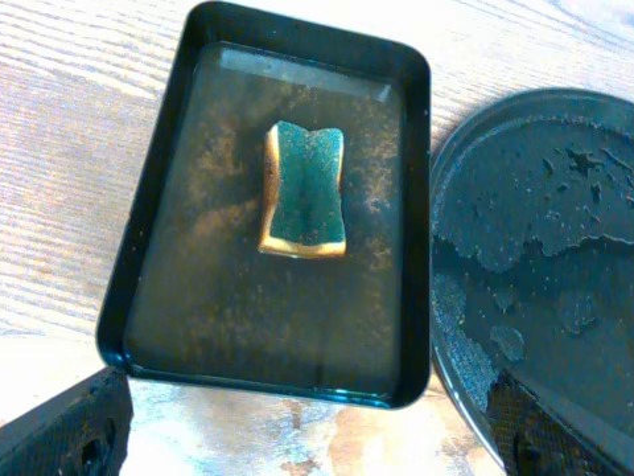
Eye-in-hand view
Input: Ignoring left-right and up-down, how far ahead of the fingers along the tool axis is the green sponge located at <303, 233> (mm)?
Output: 177
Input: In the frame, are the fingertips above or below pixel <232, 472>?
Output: above
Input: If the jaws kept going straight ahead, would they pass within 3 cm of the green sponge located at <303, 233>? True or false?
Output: false
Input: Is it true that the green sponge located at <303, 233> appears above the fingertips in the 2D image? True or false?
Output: true
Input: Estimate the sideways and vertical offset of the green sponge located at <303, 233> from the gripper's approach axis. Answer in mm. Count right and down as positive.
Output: [-5, 45]
